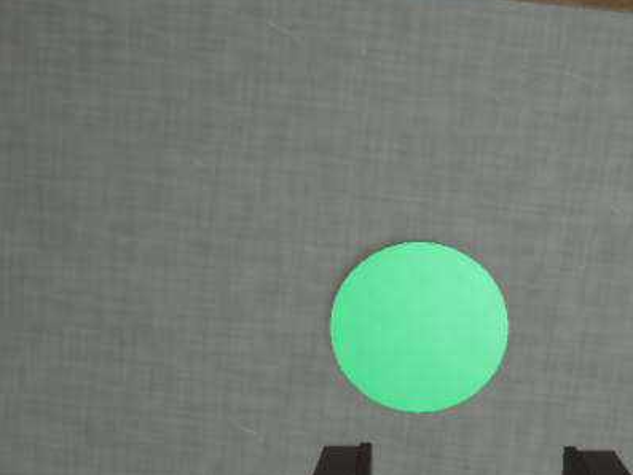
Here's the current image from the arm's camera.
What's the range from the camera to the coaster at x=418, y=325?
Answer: roughly 381 mm
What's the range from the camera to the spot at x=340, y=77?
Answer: roughly 361 mm
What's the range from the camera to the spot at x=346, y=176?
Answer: roughly 372 mm
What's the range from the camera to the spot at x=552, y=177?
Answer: roughly 359 mm
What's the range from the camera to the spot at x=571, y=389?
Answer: roughly 383 mm
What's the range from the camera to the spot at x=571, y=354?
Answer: roughly 379 mm
